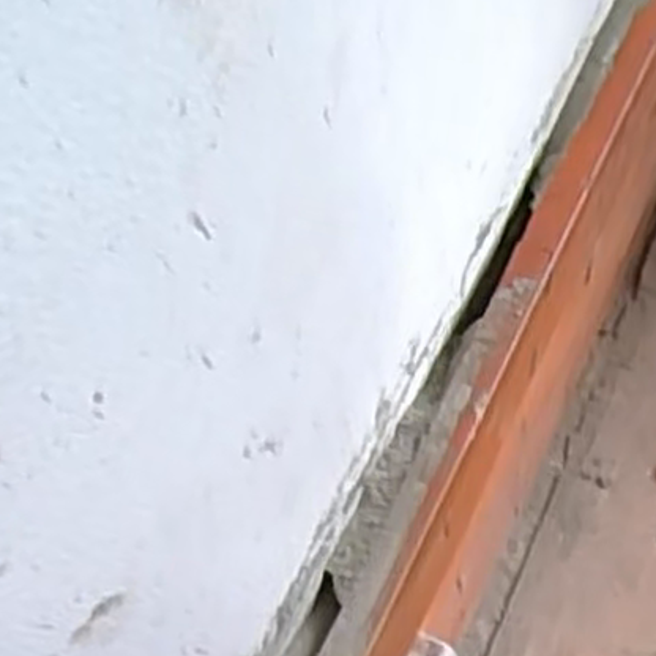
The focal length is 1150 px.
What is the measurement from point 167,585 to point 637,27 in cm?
43.7

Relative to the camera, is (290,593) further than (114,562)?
Yes

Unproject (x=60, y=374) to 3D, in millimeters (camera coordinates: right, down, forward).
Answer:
(-54, 9, 242)

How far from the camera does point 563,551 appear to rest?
108.0 centimetres

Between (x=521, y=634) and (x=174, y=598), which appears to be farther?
(x=521, y=634)

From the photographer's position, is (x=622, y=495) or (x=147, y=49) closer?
(x=147, y=49)

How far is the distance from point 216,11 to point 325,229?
12.4 cm

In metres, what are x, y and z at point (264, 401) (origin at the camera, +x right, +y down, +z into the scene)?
(-0.020, 0.023, 0.366)

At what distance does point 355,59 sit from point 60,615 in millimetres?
165

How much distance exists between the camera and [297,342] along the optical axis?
0.37m

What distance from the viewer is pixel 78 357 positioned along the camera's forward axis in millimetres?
245

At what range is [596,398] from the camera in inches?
45.03

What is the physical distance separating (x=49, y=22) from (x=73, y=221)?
43 mm

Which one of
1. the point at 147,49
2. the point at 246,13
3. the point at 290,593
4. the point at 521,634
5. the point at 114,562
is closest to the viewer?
the point at 147,49

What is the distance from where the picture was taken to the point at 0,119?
0.19 m

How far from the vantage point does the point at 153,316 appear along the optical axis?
10.63 inches

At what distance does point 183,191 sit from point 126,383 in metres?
0.05

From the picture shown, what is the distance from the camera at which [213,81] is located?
0.808 feet

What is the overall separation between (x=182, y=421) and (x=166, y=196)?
0.274 ft

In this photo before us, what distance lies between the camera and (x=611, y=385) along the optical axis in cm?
114.5

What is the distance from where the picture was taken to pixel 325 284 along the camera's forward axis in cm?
37.6

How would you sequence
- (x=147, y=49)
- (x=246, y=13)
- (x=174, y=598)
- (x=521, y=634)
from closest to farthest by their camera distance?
(x=147, y=49) → (x=246, y=13) → (x=174, y=598) → (x=521, y=634)

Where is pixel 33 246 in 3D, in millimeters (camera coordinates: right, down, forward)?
(-52, -15, 211)
